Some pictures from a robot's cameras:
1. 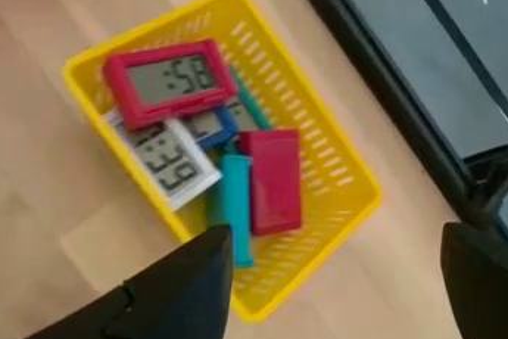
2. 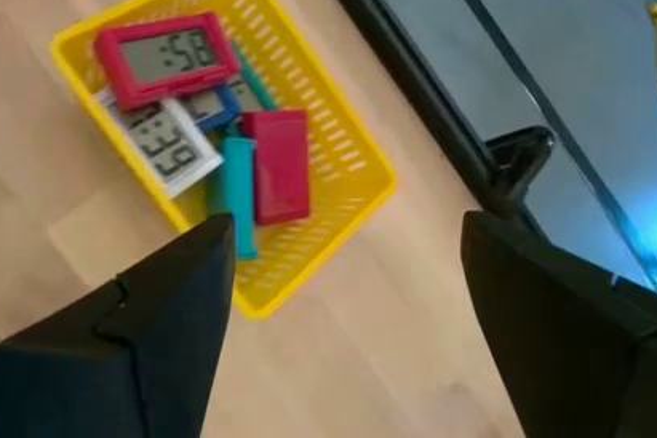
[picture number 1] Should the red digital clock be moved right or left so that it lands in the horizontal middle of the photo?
right

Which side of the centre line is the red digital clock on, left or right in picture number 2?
left

